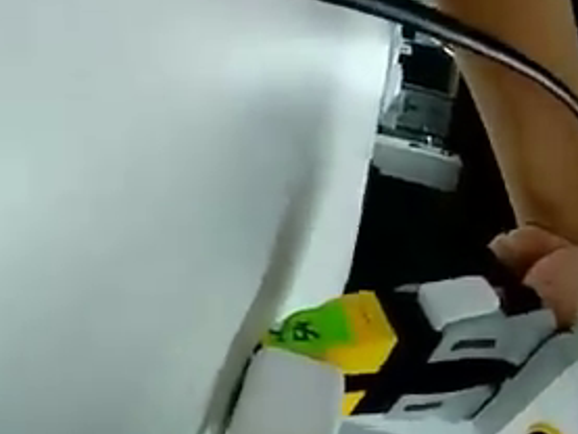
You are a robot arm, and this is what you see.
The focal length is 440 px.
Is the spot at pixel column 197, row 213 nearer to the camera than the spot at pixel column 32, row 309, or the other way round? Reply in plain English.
It's the spot at pixel column 32, row 309.
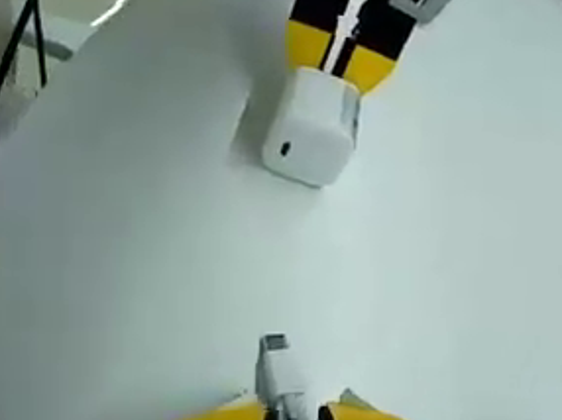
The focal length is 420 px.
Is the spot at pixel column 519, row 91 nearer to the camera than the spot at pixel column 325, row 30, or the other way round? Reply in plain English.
It's the spot at pixel column 325, row 30.
